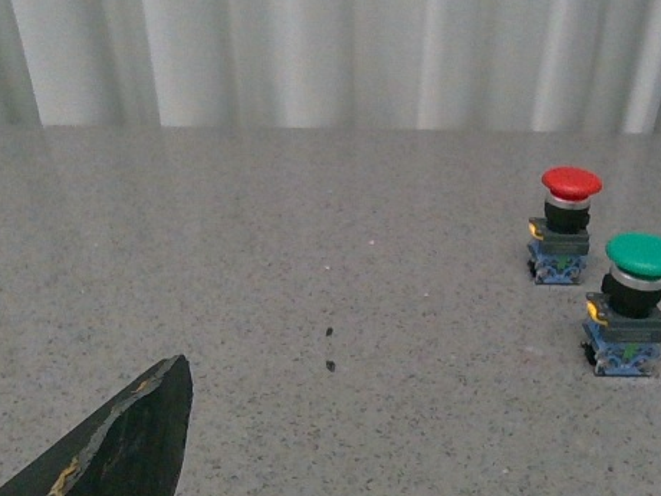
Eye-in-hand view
1. Tell me the distance from the camera to the red button.
Roughly 37.0 cm.
2. My fingers vs the red button: how far apart, left to right?
Right 12.3 cm.
